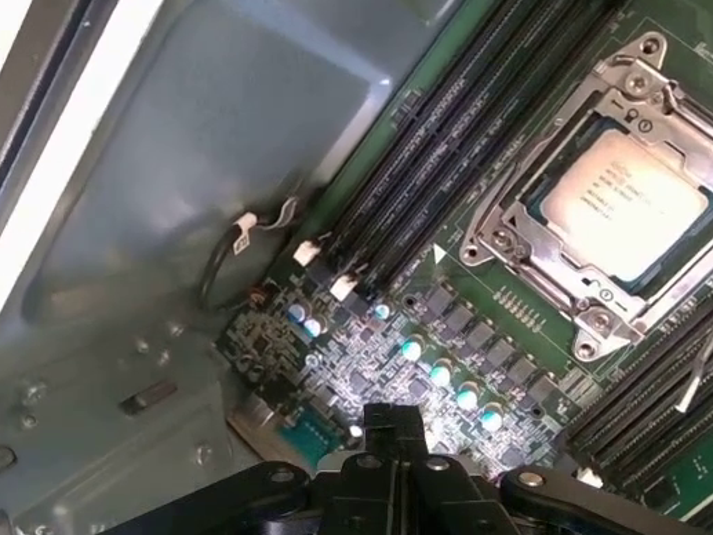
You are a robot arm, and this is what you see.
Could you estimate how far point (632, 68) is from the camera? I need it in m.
0.182 m

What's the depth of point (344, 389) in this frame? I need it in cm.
24.1 cm

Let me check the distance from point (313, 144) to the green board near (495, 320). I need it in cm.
9.8 cm

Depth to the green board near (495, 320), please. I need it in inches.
8.5 in

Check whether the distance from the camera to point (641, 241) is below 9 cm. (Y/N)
N

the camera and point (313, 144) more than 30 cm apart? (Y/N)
N

